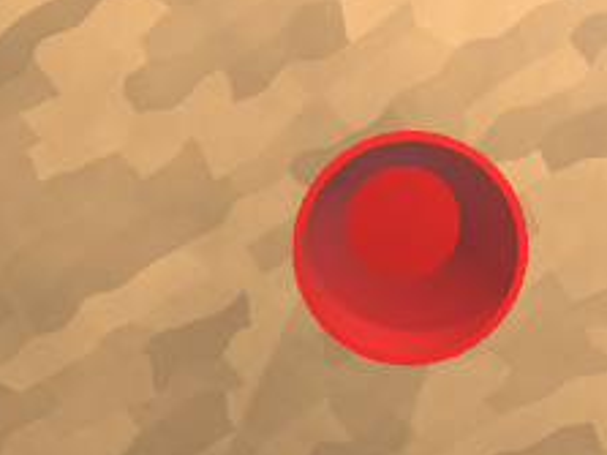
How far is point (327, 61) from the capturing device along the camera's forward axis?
360 mm

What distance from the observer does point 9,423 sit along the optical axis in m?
0.388

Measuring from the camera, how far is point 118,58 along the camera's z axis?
36.7 cm

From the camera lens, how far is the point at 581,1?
350mm

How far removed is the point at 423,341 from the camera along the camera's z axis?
0.294 m

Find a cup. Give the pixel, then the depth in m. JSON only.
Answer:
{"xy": [409, 249], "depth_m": 0.361}

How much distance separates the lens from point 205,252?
1.222ft

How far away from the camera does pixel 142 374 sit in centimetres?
38.0
